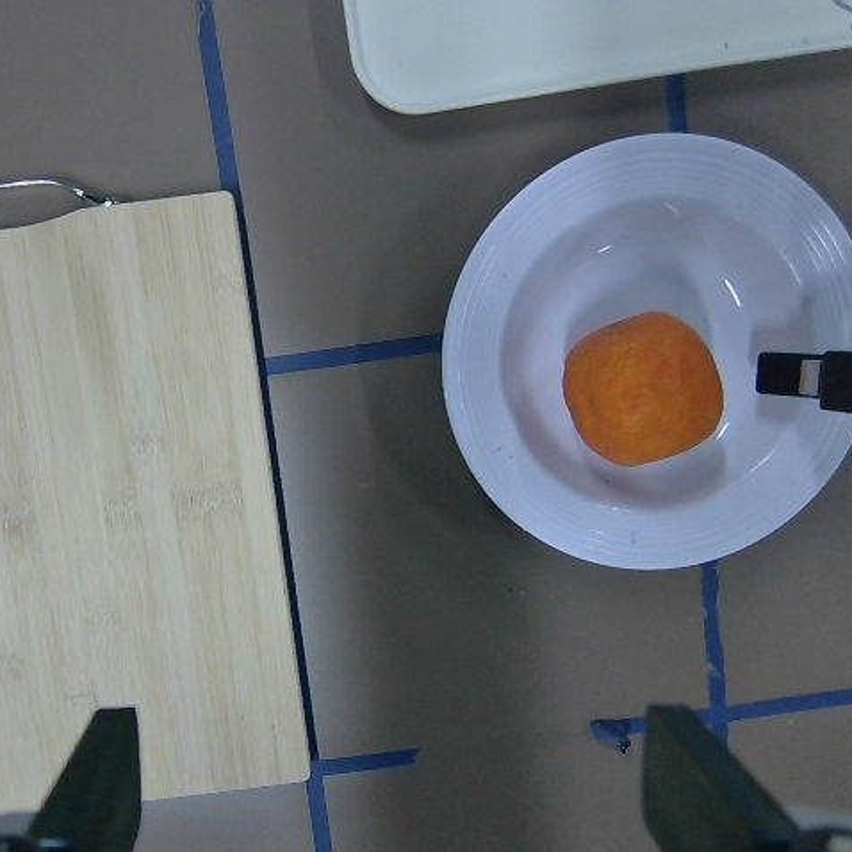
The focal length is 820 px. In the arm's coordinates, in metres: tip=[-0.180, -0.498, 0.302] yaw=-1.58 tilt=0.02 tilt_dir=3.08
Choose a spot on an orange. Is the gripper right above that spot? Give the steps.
Orange: pixel (642, 387)
Spot straight below the gripper: (343, 464)
Error right in the image ≈ 0.144 m
Error up in the image ≈ 0.046 m
Image right, in the arm's axes = (cos(yaw), sin(yaw)) = (cos(-1.58), sin(-1.58)) = (-0.009, -1.000)
Image up, in the arm's axes = (-sin(yaw), cos(yaw)) = (1.000, -0.009)
Move = error right × image right + error up × image up = 0.144 × (-0.009, -1.000) + 0.046 × (1.000, -0.009) = (0.045, -0.144) m
New position = tip + move = (-0.180, -0.498) + (0.045, -0.144) = (-0.135, -0.642) m
Length of the move = √(0.045² + (-0.144)²) = 0.151 m
Lined up (within 0.02 m)? 0.151 ≥ 0.02, so no
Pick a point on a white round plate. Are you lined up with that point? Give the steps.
White round plate: pixel (694, 227)
Spot straight below the gripper: (343, 464)
Error right in the image ≈ 0.185 m
Error up in the image ≈ 0.127 m
Image right, in the arm's axes = (cos(yaw), sin(yaw)) = (cos(-1.58), sin(-1.58)) = (-0.009, -1.000)
Image up, in the arm's axes = (-sin(yaw), cos(yaw)) = (1.000, -0.009)
Move = error right × image right + error up × image up = 0.185 × (-0.009, -1.000) + 0.127 × (1.000, -0.009) = (0.125, -0.186) m
New position = tip + move = (-0.180, -0.498) + (0.125, -0.186) = (-0.055, -0.684) m
Length of the move = √(0.125² + (-0.186)²) = 0.224 m
Lined up (within 0.02 m)? 0.224 ≥ 0.02, so no
